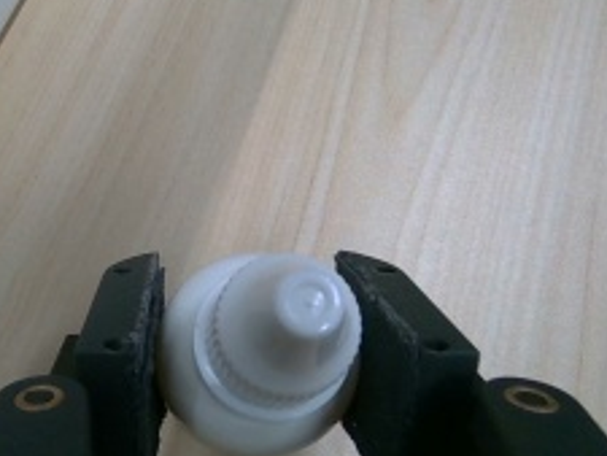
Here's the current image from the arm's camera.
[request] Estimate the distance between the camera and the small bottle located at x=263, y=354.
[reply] 7.9cm
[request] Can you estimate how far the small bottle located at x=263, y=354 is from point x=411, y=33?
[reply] 12.6cm
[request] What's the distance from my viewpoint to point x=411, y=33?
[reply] 17.6cm
